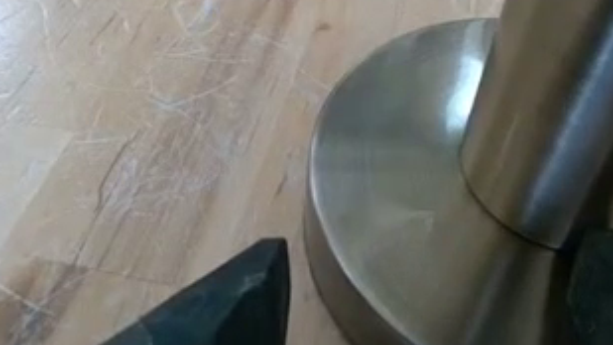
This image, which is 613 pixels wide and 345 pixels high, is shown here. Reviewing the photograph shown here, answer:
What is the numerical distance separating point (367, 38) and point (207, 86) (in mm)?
43

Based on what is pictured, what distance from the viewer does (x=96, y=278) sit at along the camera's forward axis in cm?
11.8

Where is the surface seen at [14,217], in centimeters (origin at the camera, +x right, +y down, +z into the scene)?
(-5.4, 0.8, 12.7)

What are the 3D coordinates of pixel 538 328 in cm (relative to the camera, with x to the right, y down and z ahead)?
(3.7, 2.5, 10.1)

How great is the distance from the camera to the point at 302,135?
141 mm

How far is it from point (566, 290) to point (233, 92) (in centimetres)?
8.4

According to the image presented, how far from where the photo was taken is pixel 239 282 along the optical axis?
0.088m

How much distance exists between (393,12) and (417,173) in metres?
0.067

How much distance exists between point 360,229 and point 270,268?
0.079 feet

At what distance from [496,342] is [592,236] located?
23 millimetres

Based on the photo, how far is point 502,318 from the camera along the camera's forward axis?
102 millimetres

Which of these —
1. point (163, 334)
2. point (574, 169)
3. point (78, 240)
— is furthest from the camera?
point (78, 240)

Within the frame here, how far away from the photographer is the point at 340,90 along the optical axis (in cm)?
13.7

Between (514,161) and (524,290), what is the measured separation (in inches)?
0.85

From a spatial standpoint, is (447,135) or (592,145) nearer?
(592,145)

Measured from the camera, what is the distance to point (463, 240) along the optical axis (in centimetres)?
11.1

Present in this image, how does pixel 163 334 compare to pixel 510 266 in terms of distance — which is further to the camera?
pixel 510 266

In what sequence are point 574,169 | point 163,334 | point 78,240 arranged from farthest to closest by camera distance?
1. point 78,240
2. point 574,169
3. point 163,334

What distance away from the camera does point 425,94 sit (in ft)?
0.438

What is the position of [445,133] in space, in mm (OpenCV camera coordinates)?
(28, -8, 126)

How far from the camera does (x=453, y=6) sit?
17.5 centimetres

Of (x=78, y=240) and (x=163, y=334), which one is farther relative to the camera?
(x=78, y=240)

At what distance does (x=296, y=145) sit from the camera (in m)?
0.139
